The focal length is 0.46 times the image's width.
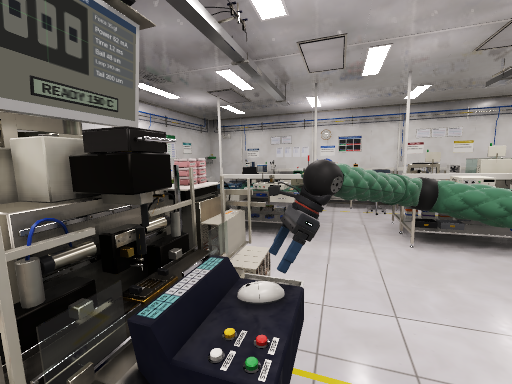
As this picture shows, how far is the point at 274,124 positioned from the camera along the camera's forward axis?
7.568 m

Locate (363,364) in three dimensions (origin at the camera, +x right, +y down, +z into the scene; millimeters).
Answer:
(706, 1134, 1614)

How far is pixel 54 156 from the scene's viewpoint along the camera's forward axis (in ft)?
1.712

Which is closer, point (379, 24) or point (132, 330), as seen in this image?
point (132, 330)

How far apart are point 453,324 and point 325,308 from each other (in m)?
0.990

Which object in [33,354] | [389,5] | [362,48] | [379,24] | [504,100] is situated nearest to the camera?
[33,354]

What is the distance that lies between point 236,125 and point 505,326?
7.246 m

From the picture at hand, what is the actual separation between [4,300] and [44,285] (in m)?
0.227

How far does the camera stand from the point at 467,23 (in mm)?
2551

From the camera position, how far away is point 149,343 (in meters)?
0.409

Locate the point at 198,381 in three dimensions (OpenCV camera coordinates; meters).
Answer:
(-0.090, 0.297, 0.385)

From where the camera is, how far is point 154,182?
22.04 inches

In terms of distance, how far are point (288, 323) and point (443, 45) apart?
4.004 m

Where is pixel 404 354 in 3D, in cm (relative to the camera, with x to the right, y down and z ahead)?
(102.0, 111.6, 168.8)

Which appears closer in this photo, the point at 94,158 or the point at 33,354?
the point at 33,354

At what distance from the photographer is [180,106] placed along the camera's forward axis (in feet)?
20.067

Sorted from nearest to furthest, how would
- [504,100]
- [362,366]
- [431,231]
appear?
[362,366] → [431,231] → [504,100]

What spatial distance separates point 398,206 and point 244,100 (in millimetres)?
4917

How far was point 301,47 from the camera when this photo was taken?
2.986 meters

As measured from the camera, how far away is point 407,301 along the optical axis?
2.301 metres

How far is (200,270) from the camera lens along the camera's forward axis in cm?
60.2

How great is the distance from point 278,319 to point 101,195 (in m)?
0.495

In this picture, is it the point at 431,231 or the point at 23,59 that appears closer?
the point at 23,59
